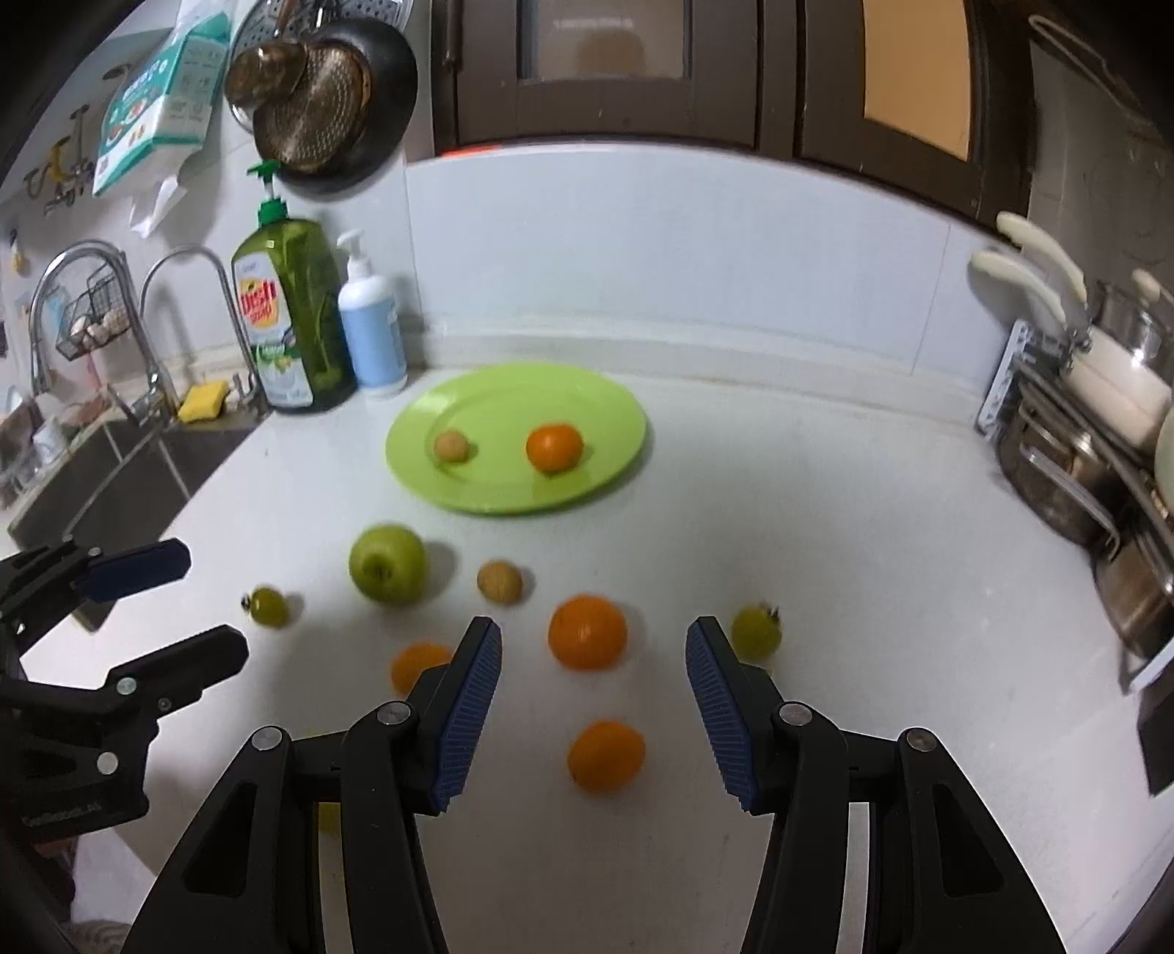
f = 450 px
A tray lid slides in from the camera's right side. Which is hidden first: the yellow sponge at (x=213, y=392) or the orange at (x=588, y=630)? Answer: the orange
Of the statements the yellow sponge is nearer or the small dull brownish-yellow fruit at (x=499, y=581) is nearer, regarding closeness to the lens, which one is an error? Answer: the yellow sponge is nearer
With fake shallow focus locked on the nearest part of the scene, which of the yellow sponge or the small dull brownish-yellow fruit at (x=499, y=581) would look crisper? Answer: the small dull brownish-yellow fruit
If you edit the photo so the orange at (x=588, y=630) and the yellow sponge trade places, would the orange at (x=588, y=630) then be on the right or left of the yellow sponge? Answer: left
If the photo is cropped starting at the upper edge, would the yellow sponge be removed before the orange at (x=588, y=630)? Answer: yes
